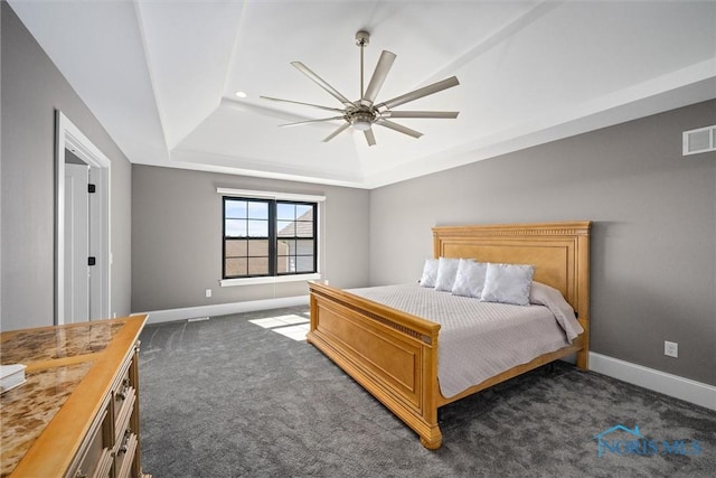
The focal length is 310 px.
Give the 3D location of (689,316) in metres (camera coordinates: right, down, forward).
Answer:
(2.65, 0.62, 2.46)

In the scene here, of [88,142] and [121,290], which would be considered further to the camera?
[121,290]

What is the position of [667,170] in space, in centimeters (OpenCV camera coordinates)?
(258, -57, 257)

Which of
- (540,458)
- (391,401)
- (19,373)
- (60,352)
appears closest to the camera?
(19,373)

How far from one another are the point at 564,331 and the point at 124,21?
384 centimetres

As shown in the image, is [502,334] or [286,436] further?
[502,334]

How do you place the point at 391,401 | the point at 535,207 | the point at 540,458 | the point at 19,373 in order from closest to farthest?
1. the point at 19,373
2. the point at 540,458
3. the point at 391,401
4. the point at 535,207

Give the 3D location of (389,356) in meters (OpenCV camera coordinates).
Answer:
(0.24, 0.88, 2.32)

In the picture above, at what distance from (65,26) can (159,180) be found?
3206mm

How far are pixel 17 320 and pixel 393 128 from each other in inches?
104

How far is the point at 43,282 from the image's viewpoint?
178cm

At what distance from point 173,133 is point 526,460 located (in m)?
4.40

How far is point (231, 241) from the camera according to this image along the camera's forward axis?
202 inches

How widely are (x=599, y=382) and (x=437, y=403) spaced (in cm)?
182

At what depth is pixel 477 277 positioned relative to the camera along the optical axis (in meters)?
3.30

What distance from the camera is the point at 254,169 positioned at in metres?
4.72

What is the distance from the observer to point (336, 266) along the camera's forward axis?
603 cm

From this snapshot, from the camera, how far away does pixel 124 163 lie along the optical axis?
12.9 ft

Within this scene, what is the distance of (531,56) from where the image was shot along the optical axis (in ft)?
8.39

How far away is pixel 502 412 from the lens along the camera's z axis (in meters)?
2.25

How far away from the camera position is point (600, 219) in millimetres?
2963

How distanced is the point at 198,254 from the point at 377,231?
3.20m

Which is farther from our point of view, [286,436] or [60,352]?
[286,436]
